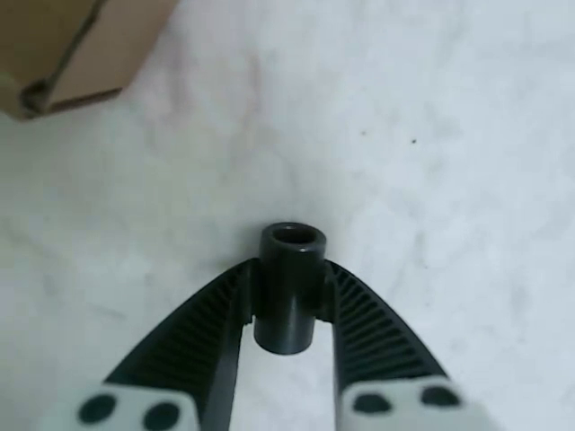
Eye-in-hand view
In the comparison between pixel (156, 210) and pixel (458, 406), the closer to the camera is pixel (458, 406).
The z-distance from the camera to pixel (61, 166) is 12.0 centimeters.
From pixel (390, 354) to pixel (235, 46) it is 8.5 centimeters.
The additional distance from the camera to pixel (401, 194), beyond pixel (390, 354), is 3.1 centimeters.
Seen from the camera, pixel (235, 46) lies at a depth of 10.6 centimeters.
